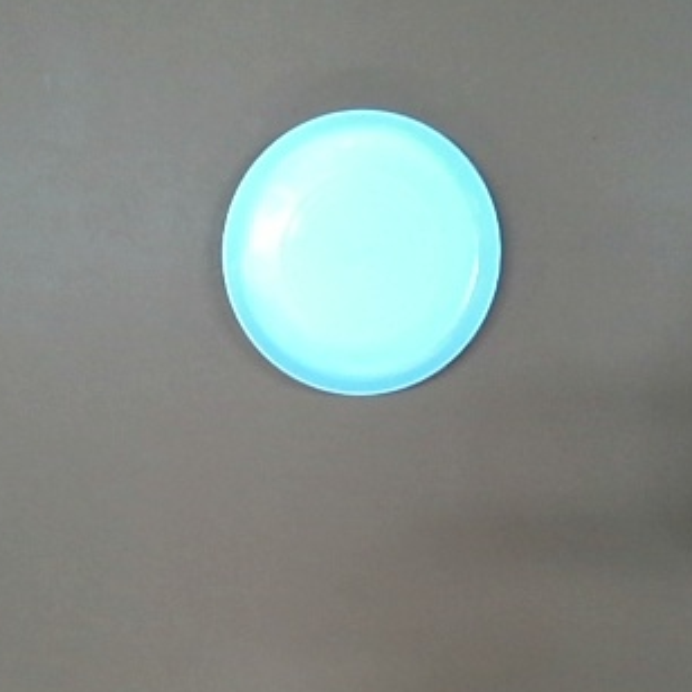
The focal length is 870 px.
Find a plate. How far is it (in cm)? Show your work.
Pixel: (362, 228)
Opposite edges: (361, 111), (361, 394)
Span in the image = 394 - 111 = 283 px
Physical span ≈ 18.5 cm
Depth = focal length * physical span / span in the image = 870 * 18.5 / 283 = 56.9 cm
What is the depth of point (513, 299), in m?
0.60
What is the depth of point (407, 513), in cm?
63.2
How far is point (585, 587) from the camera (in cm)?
63.7
